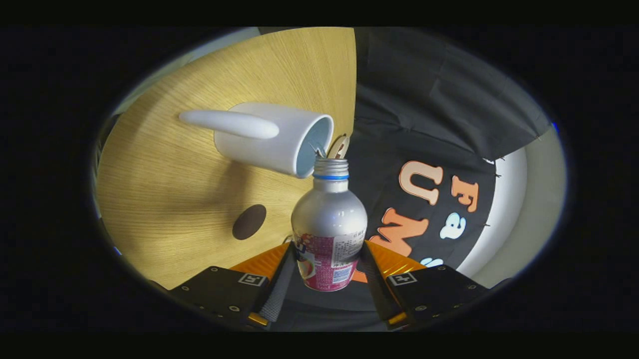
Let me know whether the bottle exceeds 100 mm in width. no
